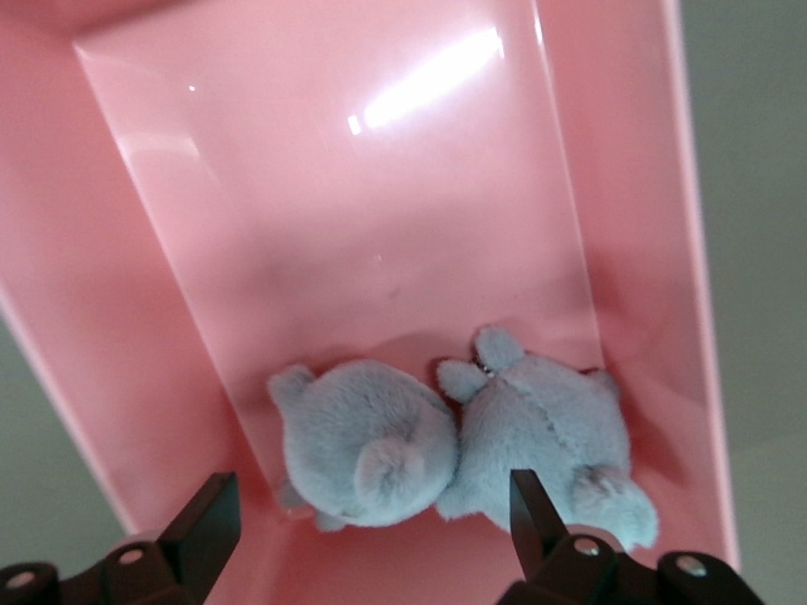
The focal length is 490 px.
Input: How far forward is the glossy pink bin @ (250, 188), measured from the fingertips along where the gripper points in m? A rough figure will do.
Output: 0.10 metres from the fingertips.
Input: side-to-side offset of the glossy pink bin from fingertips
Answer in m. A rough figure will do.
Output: Estimate: 0.07 metres left.
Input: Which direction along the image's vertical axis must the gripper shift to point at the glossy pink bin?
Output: Camera frame says up.
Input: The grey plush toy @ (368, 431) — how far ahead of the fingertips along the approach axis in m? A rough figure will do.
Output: 0.07 metres along the approach axis.
